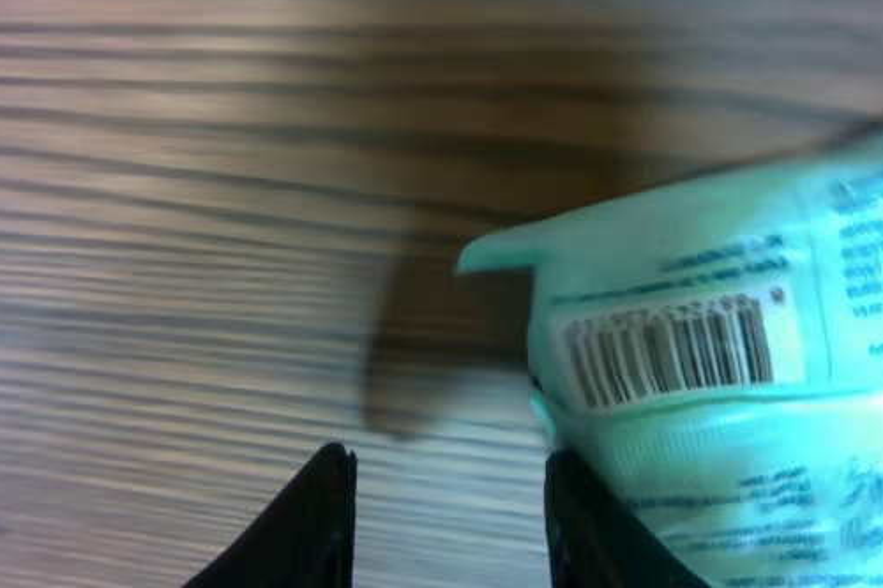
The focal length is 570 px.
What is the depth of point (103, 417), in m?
0.115
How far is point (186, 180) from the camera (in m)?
0.096
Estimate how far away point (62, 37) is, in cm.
9.1
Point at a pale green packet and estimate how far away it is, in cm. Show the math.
Position in the image: (767, 290)
Opposite edges: (745, 170), (826, 472)
Size in pixels = √((826 - 745)² + (472 - 170)²) = 313 px
Actual size ≈ 4.9 cm
Depth = focal length · actual size / size in pixels = 570 · 4.9 / 313 = 8.9 cm
